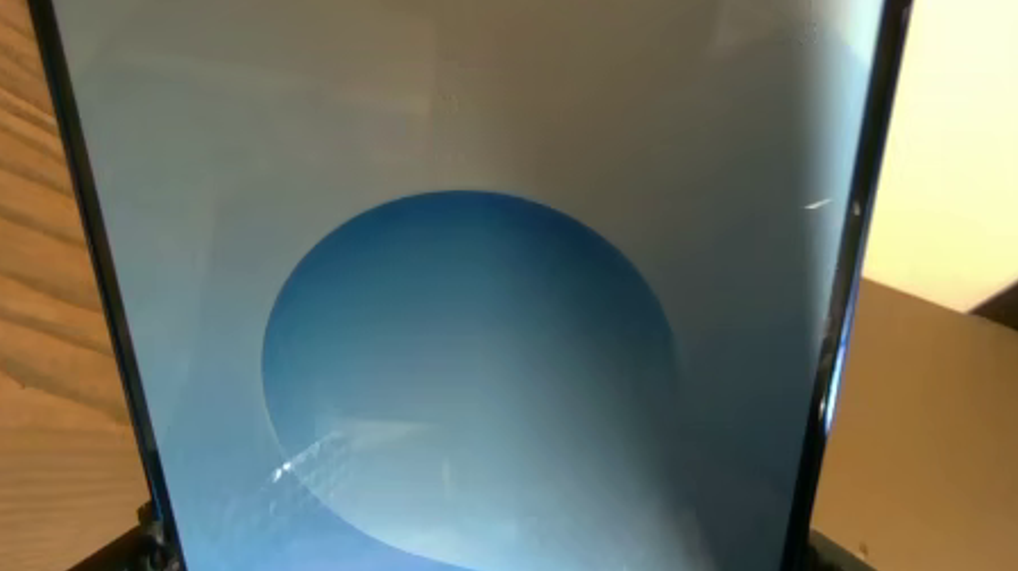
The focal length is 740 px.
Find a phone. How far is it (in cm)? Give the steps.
Position in the image: (474, 134)
Edges: (107, 308), (851, 308)
Apparent size = 851 - 107 = 744 px
Actual size: about 7.5 cm
Distance = focal length * actual size / apparent size = 740 * 7.5 / 744 = 7.5 cm
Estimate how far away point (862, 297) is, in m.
0.873
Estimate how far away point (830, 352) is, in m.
0.072
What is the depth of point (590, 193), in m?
0.069
